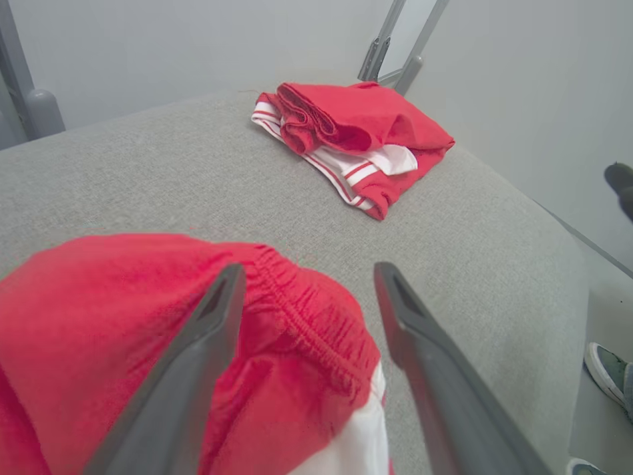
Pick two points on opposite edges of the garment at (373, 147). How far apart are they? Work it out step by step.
Actual size ≈ 14.8 cm
Opposite edges: (302, 84), (414, 183)
Apparent size = √((414 − 302)² + (183 − 84)²) = 149 px
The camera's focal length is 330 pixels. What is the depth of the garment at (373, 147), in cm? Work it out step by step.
Distance from the camera = focal length × actual size ÷ apparent size = 330 × 14.8 ÷ 149 = 32.8 cm
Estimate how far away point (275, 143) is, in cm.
32.7
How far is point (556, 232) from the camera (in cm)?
41.0
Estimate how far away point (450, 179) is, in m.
0.40
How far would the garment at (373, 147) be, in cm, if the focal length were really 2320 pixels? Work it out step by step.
Distance from the camera = focal length × actual size ÷ apparent size = 2320 × 14.8 ÷ 149 = 230.4 cm
